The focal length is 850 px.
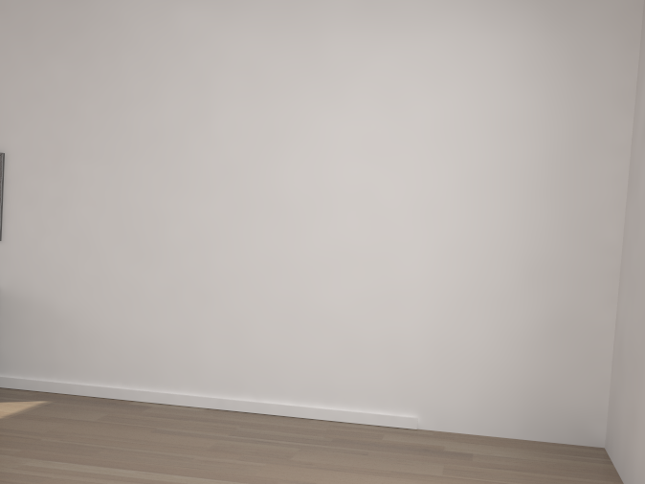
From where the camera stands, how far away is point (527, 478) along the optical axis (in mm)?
3712

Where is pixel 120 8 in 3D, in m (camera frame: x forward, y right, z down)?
(4.92, -1.13, -1.31)

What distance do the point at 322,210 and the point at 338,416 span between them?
3.74ft

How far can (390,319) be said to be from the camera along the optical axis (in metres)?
4.61

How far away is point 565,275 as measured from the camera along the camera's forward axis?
4.42 m

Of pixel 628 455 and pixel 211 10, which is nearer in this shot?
pixel 628 455

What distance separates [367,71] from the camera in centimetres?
463

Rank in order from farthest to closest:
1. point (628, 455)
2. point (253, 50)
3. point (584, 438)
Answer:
point (253, 50), point (584, 438), point (628, 455)

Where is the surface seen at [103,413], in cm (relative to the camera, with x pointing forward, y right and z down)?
(453, -116, 91)

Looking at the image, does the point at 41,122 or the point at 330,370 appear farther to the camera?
the point at 41,122

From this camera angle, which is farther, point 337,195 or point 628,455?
point 337,195

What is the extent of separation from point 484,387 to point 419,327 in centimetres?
48

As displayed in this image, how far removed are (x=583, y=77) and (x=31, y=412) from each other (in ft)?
11.0

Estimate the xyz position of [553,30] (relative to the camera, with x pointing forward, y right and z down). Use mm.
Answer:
(4439, 1205, -1104)

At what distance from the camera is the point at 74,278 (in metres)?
4.98

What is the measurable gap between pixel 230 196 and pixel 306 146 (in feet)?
1.68

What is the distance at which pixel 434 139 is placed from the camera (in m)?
4.56

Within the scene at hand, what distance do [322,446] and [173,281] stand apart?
1369 mm

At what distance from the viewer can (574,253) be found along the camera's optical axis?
4413mm

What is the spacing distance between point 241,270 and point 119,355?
0.88m

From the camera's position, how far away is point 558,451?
4237 mm

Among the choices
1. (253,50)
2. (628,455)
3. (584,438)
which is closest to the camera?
(628,455)

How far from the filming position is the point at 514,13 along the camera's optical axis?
4.48 meters
